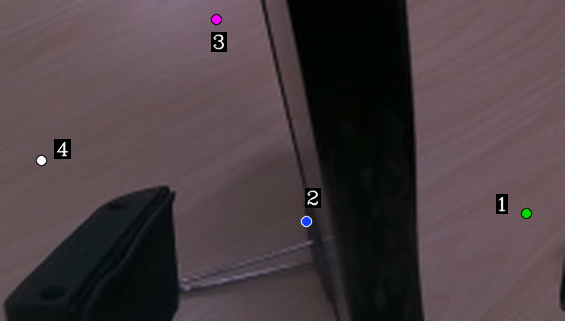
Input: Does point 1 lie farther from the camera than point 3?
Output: nope
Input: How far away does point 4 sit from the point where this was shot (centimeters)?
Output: roughly 31.2 cm
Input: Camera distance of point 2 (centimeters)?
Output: roughly 29.5 cm
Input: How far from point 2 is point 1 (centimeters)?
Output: roughly 12.3 cm
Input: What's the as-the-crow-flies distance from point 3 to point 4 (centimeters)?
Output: roughly 13.6 cm
